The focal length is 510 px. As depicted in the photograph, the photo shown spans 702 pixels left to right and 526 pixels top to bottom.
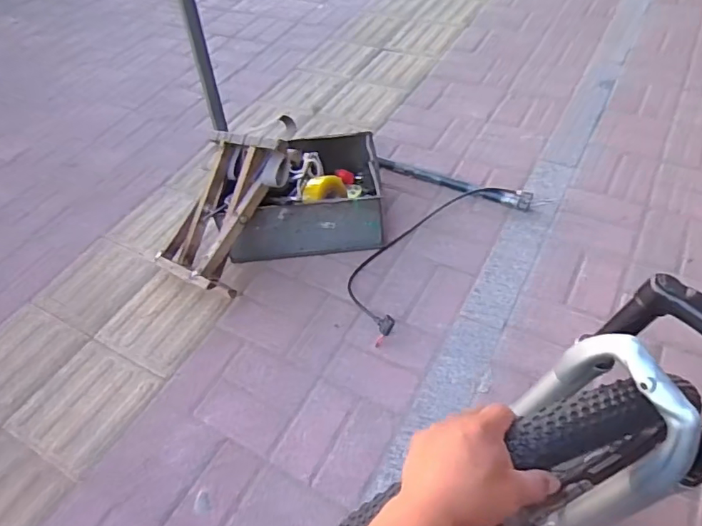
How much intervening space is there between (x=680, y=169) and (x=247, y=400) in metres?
1.249

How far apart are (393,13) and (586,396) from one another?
73.91 inches

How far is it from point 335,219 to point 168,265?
394mm

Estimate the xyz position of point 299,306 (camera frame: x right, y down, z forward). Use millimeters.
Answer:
(-123, 102, 1214)

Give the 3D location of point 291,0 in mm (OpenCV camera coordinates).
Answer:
(-238, -1049, 2043)

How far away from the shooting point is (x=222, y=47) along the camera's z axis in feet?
6.199

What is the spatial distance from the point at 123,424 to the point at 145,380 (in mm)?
98

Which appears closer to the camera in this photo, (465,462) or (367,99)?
(465,462)

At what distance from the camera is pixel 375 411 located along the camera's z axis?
3.409ft

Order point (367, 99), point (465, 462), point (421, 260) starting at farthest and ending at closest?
1. point (367, 99)
2. point (421, 260)
3. point (465, 462)

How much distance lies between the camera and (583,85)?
1606mm

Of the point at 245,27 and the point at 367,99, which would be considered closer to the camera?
the point at 367,99

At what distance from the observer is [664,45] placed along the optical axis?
1.691 meters

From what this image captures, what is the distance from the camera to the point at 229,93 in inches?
65.51

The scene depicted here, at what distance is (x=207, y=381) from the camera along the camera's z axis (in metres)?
1.109

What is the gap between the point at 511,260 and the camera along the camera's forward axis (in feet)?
4.024

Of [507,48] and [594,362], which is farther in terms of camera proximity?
[507,48]

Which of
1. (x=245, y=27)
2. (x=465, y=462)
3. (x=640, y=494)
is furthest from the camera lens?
(x=245, y=27)

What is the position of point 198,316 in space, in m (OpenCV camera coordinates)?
(-0.360, 0.127, 1.211)

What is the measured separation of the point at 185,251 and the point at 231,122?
49.3cm

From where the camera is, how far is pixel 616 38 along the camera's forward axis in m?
1.748

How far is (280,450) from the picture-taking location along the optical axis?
100.6 cm

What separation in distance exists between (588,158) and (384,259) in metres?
0.663
